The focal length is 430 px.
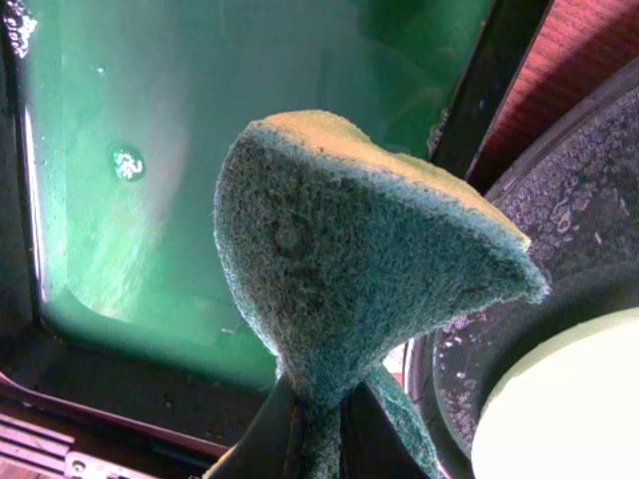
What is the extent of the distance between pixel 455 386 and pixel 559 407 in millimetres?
54

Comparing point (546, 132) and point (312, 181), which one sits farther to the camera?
point (546, 132)

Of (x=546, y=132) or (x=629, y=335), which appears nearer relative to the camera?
(x=546, y=132)

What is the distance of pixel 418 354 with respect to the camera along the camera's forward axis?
0.22m

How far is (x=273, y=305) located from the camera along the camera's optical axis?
3.18 inches

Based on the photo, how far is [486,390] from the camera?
0.24 meters

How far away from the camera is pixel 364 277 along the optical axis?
75 mm

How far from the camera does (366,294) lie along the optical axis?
0.08m

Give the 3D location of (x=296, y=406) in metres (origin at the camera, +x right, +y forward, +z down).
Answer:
(-0.004, 0.077, 0.030)

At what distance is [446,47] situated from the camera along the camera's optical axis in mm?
159

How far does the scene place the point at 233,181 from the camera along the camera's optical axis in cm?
8.3

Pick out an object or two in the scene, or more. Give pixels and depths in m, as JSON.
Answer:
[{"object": "green sponge", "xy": [357, 253], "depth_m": 0.074}, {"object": "green tray", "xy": [159, 159], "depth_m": 0.196}, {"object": "black tray", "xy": [585, 200], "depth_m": 0.180}]

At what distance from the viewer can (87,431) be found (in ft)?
0.97

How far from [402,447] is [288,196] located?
4.4cm

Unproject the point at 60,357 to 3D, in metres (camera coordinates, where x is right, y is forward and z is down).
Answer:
(-0.150, 0.249, 0.068)

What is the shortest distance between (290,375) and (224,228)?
0.03m

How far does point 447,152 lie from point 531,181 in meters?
0.04

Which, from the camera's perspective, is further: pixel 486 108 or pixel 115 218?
pixel 115 218
